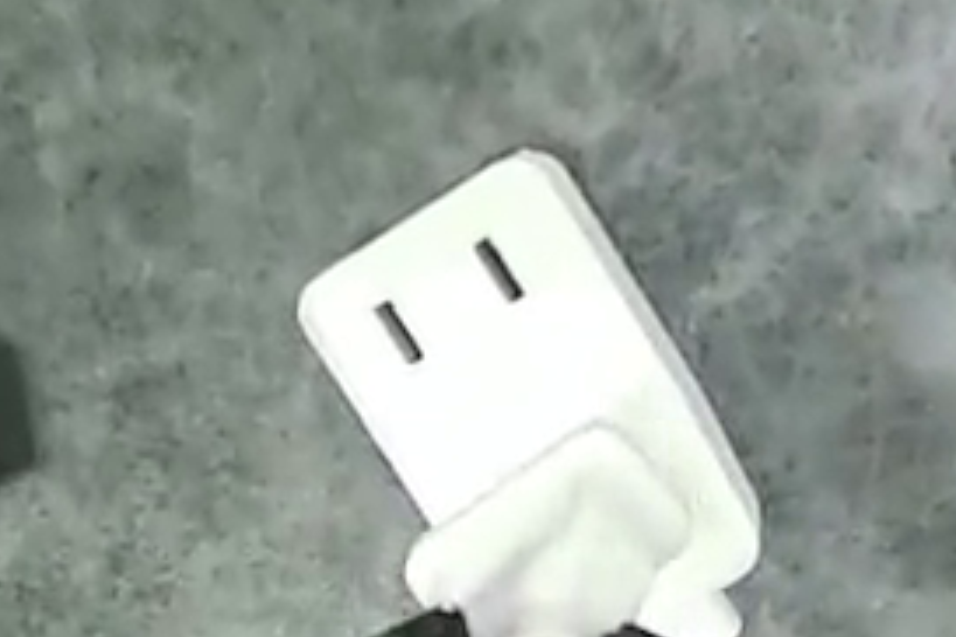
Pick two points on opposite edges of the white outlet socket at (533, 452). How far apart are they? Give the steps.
Physical span ≈ 3.2 cm
Opposite edges: (427, 521), (684, 357)
Span in the image = √((684 - 427)² + (521 - 357)²) = 305 px
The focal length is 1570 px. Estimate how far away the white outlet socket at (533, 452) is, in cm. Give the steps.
Depth = focal length × physical span / span in the image = 1570 × 3.2 / 305 = 16.5 cm
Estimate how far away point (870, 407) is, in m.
0.183
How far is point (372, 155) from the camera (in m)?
0.172
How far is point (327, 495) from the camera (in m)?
0.184
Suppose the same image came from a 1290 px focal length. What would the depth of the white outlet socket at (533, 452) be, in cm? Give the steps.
Depth = focal length × physical span / span in the image = 1290 × 3.2 / 305 = 13.5 cm
